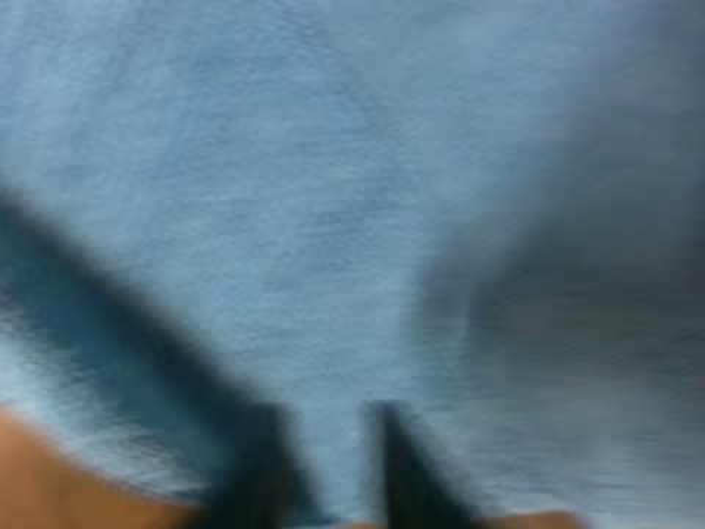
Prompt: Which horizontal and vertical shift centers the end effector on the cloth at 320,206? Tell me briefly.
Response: 0.1 cm to the left and 3.1 cm up.

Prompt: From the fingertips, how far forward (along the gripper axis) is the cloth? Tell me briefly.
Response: Estimated 5.1 cm.

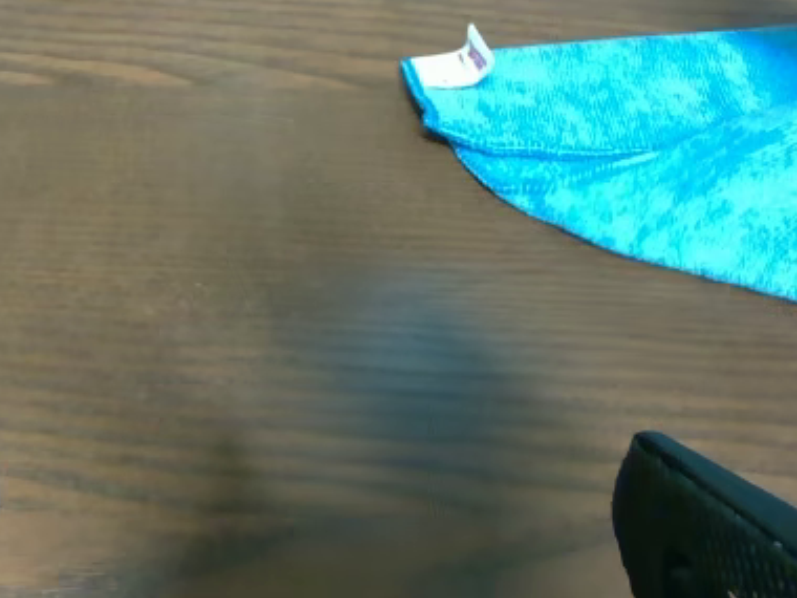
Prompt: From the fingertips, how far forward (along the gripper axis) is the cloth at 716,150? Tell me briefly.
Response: Estimated 19.1 cm.

